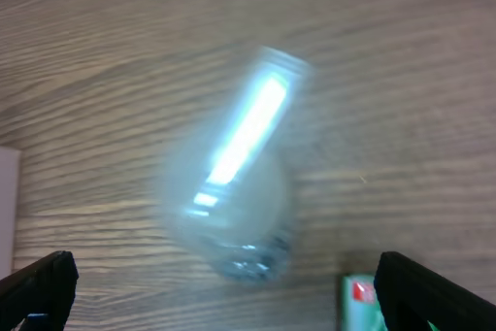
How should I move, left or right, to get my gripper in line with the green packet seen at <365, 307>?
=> Should be right.
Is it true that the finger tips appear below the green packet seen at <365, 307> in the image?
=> No.
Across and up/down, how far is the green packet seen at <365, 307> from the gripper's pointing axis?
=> You'd move 3.7 inches right and 4.1 inches down.
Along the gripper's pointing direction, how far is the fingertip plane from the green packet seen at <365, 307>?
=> 2.9 inches in the pointing direction.
